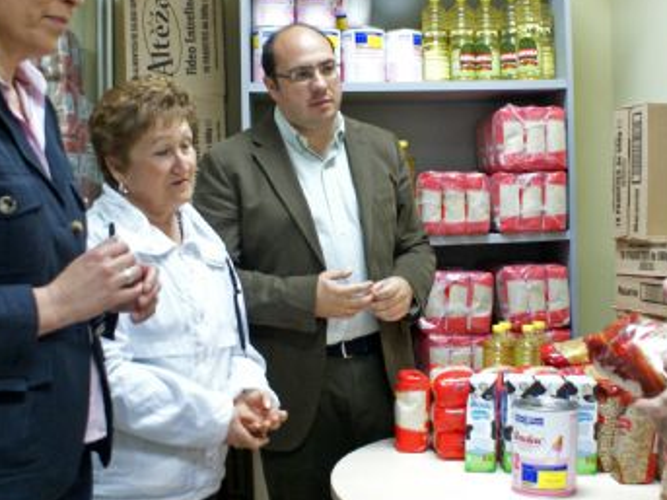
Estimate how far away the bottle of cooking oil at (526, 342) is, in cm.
250.8
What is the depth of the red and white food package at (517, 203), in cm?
307.2
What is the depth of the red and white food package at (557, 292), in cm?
310.7
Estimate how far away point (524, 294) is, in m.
3.066
